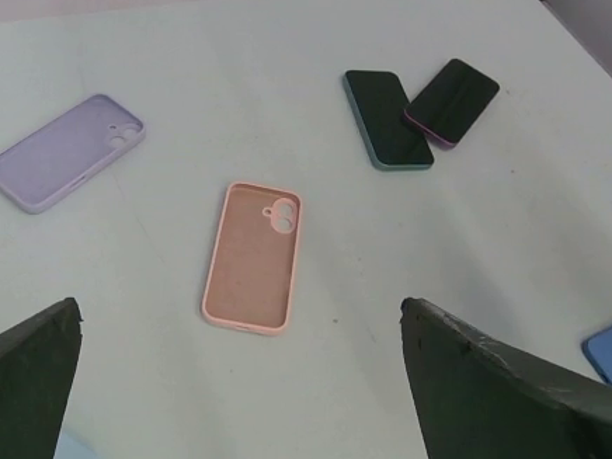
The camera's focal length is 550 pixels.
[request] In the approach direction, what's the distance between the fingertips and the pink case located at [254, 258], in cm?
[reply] I'd say 23.2 centimetres.
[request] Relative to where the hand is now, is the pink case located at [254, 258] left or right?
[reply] Right, as far as I can tell.
